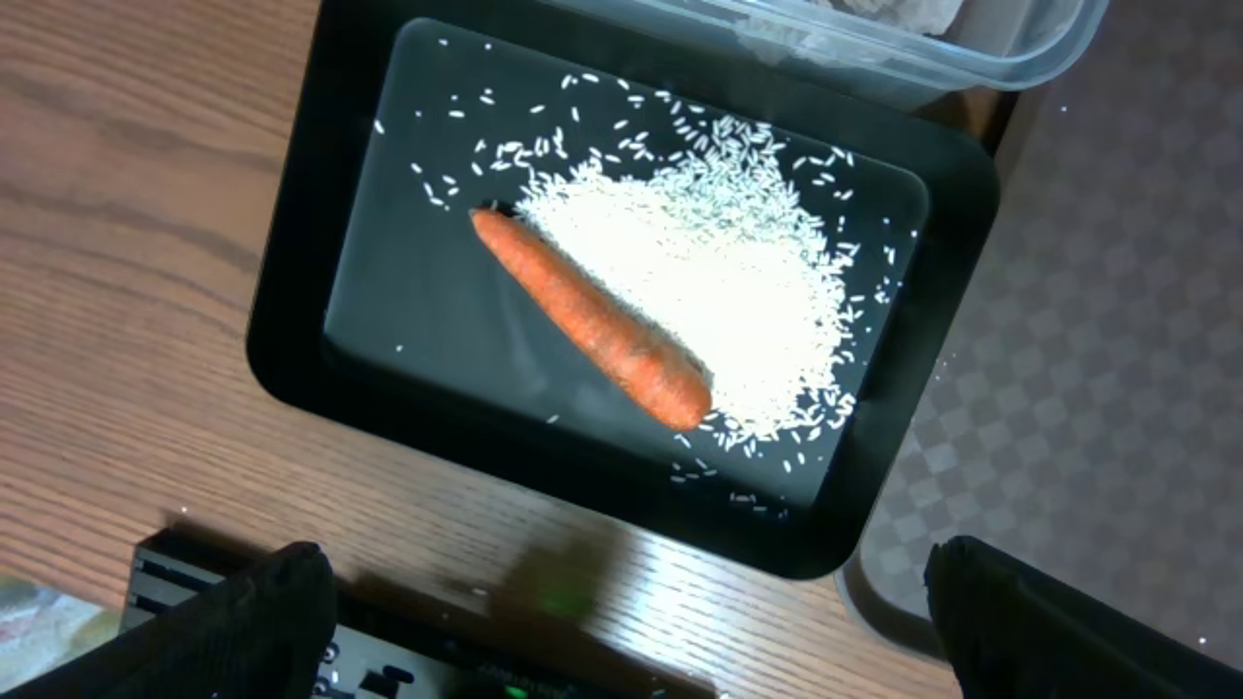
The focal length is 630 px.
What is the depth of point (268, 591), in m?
0.082
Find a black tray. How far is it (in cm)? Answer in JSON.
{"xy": [381, 282], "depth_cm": 29.8}
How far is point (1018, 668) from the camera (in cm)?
7.3
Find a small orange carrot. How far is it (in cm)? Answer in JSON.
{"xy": [641, 360], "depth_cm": 26.8}
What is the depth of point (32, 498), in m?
0.336
